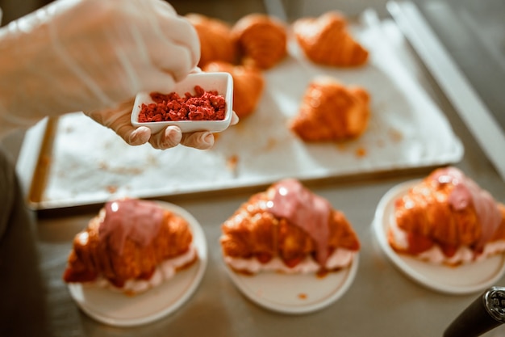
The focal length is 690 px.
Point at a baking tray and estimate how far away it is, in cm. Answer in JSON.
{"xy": [250, 141], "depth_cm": 94.2}
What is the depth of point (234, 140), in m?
0.94
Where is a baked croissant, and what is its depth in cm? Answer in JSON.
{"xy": [288, 233], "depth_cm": 70.7}
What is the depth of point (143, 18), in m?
0.47
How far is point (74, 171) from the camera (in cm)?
88.1
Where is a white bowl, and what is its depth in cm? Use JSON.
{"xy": [189, 86], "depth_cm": 51.0}
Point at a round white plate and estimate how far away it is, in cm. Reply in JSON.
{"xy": [150, 298], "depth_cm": 71.8}
